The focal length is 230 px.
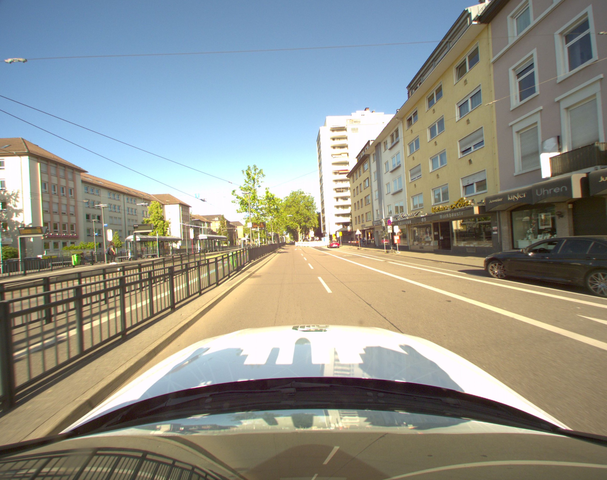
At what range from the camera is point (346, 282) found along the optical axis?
826 cm

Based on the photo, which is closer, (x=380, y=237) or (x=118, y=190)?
(x=380, y=237)

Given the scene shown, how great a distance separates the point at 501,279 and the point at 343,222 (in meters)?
64.6

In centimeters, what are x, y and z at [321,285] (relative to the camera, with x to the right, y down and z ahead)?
(47, 158, 769)

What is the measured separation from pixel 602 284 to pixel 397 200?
22.5 meters

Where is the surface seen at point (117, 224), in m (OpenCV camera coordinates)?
(-50.68, -3.68, 60.58)

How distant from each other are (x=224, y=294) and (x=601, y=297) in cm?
924

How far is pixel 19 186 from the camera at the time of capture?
116 ft

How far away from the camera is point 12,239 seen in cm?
3168

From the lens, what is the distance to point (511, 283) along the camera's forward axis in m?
7.31

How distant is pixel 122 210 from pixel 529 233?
265 ft

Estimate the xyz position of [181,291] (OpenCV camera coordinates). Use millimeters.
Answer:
(-2951, 1216, 5299)

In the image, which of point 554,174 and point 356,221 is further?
point 356,221

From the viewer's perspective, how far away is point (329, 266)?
45.2 feet

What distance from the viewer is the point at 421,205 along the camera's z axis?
74.3ft

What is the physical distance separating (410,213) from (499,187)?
407 inches

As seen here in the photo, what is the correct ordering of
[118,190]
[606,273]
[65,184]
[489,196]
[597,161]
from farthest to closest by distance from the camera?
[118,190], [65,184], [489,196], [597,161], [606,273]

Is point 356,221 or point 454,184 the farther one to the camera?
point 356,221

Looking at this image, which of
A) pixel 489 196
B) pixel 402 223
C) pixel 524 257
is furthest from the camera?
pixel 402 223

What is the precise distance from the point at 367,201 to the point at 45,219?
53.1 meters

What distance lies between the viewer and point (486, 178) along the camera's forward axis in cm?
1479

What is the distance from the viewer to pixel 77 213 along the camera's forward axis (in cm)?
4280

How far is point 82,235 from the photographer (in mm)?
43744
